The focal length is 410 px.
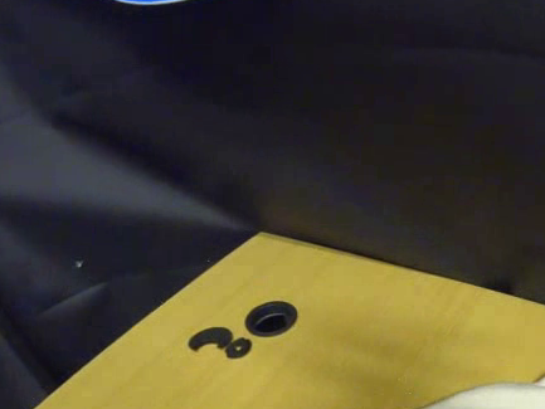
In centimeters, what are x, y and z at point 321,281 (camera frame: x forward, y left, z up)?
(43.2, -5.4, -9.5)

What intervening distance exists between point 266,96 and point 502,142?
7.34 inches

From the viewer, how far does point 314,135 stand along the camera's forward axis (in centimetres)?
33.6

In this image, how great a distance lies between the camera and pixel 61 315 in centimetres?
61.4

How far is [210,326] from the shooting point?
0.40m

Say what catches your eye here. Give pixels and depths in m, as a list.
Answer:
- table [213,395]: 0.311 m

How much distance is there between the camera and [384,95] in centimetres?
26.3

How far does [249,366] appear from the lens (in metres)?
0.34

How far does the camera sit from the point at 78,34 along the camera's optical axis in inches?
13.17

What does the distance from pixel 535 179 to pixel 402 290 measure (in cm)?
20.3

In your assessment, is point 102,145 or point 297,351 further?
point 102,145

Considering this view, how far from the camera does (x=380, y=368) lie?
30.1cm

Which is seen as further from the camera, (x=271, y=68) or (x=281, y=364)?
(x=281, y=364)

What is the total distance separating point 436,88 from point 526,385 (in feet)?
0.82

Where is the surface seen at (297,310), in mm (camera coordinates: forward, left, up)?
(396, -25, -121)

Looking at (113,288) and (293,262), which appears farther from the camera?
(113,288)

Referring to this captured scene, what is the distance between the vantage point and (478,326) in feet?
1.03

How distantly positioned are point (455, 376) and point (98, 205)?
0.49 meters
